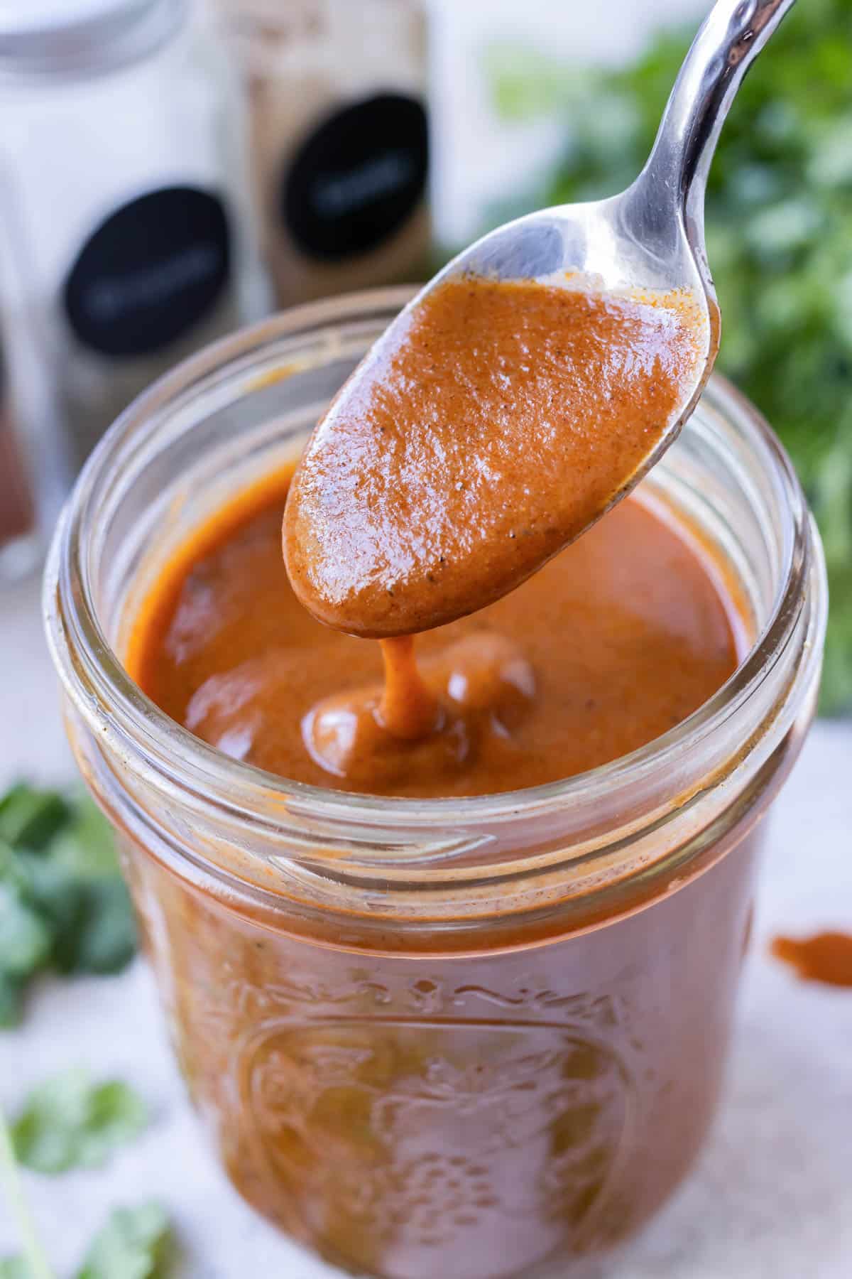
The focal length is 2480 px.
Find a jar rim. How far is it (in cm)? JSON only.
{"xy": [331, 805], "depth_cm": 22.8}
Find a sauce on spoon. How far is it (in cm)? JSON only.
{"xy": [479, 447], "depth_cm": 23.9}
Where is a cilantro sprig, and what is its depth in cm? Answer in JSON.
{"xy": [76, 1122], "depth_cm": 30.2}
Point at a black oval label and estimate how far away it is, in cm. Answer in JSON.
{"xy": [150, 271], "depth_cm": 37.5}
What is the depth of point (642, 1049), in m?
0.260
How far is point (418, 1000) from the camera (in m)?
0.243
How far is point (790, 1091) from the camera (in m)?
0.306
